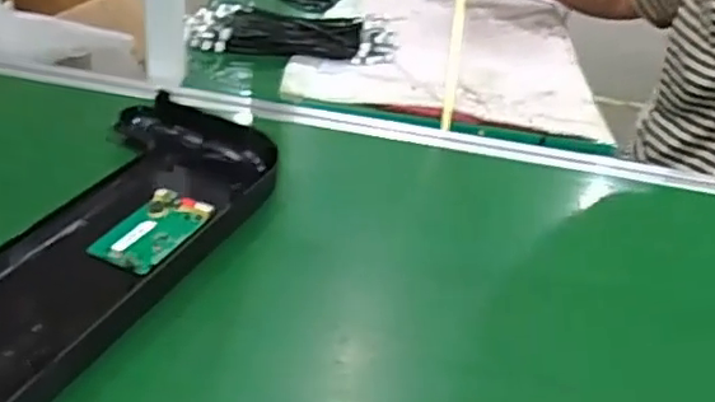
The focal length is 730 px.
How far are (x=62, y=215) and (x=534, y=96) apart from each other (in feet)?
2.055

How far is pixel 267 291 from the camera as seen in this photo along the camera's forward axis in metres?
0.635

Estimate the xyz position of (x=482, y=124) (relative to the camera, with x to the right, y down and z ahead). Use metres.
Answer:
(0.158, -0.097, 0.939)

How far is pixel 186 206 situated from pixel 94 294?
0.430 ft

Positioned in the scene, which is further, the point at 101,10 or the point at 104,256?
the point at 101,10

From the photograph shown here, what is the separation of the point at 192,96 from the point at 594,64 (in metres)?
0.890

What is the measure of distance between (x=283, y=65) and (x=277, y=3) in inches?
10.36

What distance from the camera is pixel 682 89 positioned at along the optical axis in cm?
115.0

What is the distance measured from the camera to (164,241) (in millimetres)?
654

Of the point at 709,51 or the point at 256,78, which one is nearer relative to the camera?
the point at 256,78

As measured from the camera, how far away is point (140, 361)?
520 mm

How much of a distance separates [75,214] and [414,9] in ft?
2.354

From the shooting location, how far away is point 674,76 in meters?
1.163

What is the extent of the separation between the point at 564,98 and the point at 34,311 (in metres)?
0.719

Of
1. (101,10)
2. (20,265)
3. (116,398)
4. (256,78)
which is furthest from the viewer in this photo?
(101,10)

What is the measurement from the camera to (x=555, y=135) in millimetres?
934

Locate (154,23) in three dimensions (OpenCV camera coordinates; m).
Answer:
(-0.246, -0.213, 0.886)

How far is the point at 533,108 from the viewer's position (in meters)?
0.957

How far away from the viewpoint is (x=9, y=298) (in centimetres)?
56.9

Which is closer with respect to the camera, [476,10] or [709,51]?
[709,51]

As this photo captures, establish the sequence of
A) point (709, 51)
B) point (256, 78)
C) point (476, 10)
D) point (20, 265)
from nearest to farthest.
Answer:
point (20, 265)
point (256, 78)
point (709, 51)
point (476, 10)

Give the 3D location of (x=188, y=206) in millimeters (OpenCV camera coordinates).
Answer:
(-162, 6, 693)

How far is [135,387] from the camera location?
1.667 ft
